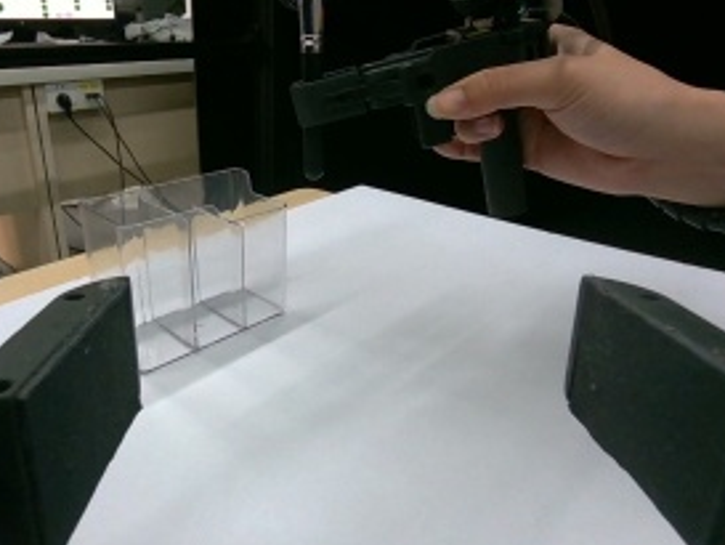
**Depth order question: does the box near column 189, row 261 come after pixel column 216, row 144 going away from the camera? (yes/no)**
No.

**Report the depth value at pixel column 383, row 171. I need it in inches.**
About 47.2 in.

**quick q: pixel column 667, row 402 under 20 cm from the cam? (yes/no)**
Yes.

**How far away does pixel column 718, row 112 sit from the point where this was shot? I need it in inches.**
About 11.6 in.

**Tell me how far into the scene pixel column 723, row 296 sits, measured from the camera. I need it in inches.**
About 20.8 in.

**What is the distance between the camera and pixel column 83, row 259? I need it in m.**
About 0.551 m.

